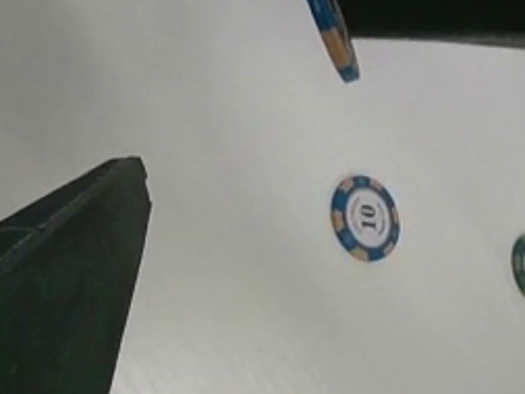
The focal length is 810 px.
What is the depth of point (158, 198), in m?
0.311
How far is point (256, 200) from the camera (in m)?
0.341
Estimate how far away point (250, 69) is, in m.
0.362
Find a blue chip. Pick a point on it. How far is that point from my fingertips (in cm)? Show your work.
Where the fingertips would meet: pixel (360, 186), depth ≈ 14.9 cm
Blue chip: pixel (366, 216), depth ≈ 37.9 cm
Forward = object depth - fingertip depth = 37.9 - 14.9 = 23.0 cm
Right of the fingertips ≈ 0.4 cm
Down from the fingertips ≈ 4.4 cm
Straight-line distance = √(forward² + right² + down²) = √(23.0² + 0.4² + 4.4²) = 23.4 cm
